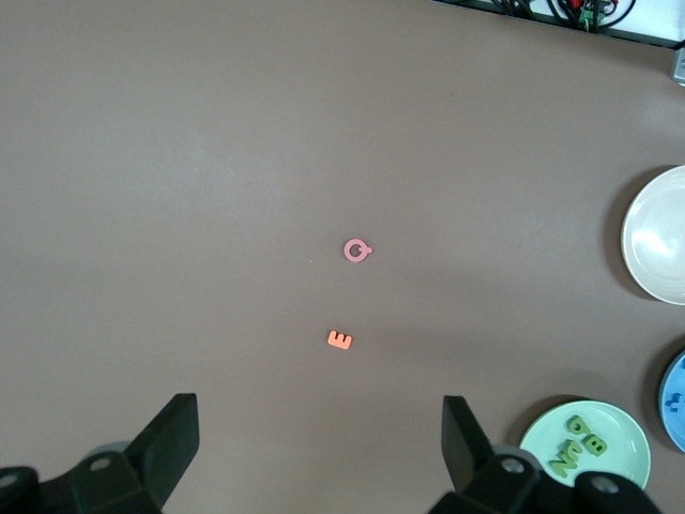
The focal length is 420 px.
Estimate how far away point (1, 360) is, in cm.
60.6
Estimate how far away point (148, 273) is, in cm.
59.6
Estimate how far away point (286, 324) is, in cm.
60.5
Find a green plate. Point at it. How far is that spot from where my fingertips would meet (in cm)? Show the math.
Where the fingertips would meet: at (319, 418), depth ≈ 16.4 cm
Green plate: at (623, 467), depth ≈ 62.2 cm
Ahead = object depth - fingertip depth = 62.2 - 16.4 = 45.8 cm
Right of the fingertips ≈ 43.0 cm
Down from the fingertips ≈ 24.9 cm
Straight-line distance = sqrt(ahead^2 + right^2 + down^2) = sqrt(45.8^2 + 43.0^2 + 24.9^2) = 67.6 cm
